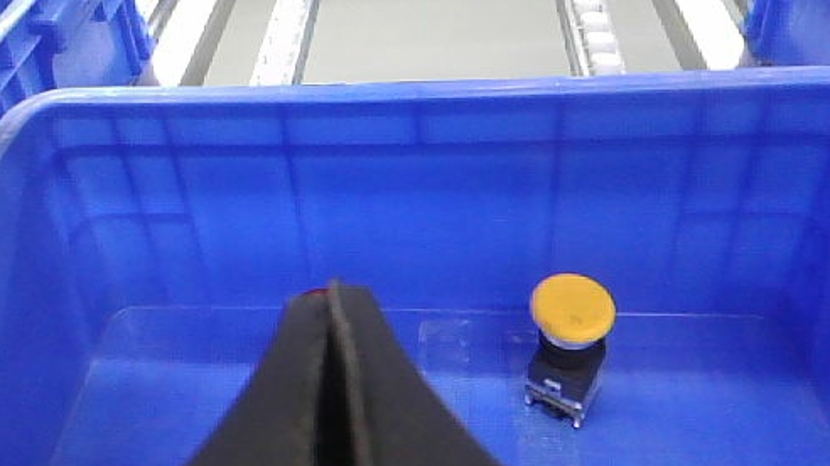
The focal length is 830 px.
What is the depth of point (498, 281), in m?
0.48
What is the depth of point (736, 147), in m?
0.41
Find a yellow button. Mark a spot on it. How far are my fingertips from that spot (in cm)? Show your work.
Where the fingertips would meet: pixel (334, 355), depth ≈ 11.7 cm
Yellow button: pixel (572, 306), depth ≈ 40.0 cm
Forward = object depth - fingertip depth = 40.0 - 11.7 = 28.3 cm
Right of the fingertips ≈ 12.1 cm
Down from the fingertips ≈ 5.4 cm
Total distance = √(forward² + right² + down²) = √(28.3² + 12.1² + 5.4²) = 31.2 cm
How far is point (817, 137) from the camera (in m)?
0.40
